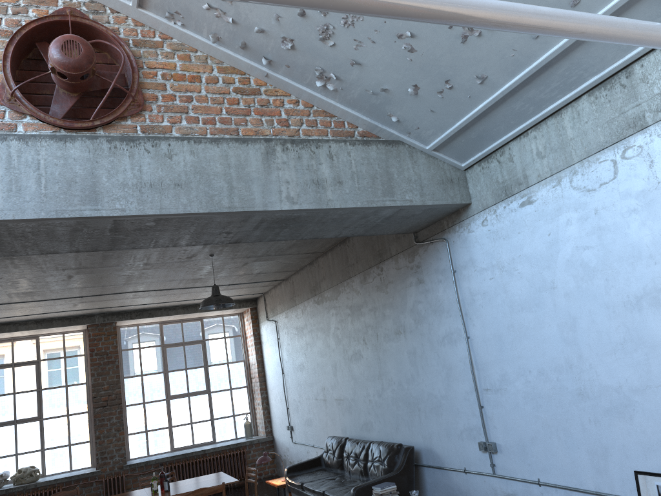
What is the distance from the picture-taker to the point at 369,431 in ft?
26.8

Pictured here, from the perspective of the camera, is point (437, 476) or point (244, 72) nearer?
point (244, 72)

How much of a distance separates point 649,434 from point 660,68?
2.52 meters

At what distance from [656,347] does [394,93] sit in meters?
2.85

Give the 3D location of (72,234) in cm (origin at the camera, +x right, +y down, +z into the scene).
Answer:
(-211, -11, 468)

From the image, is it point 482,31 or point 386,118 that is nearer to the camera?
point 482,31

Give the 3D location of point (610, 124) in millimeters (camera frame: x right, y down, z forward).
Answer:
(2047, -902, 4177)

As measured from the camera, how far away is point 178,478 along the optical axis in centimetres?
1154

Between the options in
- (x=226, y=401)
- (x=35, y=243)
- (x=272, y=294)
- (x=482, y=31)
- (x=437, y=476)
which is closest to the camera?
(x=482, y=31)

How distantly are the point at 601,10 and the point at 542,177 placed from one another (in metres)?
1.48

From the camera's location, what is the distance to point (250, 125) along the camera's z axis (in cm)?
514

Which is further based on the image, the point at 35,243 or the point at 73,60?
the point at 35,243

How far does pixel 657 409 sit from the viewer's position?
3.97m

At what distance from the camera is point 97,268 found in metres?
8.01

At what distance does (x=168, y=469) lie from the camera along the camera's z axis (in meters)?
11.6

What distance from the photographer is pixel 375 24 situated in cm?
432

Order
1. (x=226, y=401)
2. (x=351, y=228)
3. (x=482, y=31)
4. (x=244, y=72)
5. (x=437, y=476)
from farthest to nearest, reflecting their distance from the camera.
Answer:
(x=226, y=401)
(x=437, y=476)
(x=351, y=228)
(x=244, y=72)
(x=482, y=31)

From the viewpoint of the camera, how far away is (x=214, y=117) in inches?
198

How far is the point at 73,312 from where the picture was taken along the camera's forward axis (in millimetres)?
11201

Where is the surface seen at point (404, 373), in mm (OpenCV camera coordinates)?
(924, 1569, 7155)

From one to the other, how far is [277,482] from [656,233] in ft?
23.2

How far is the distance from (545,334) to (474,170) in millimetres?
1730

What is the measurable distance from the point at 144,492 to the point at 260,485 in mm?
4757
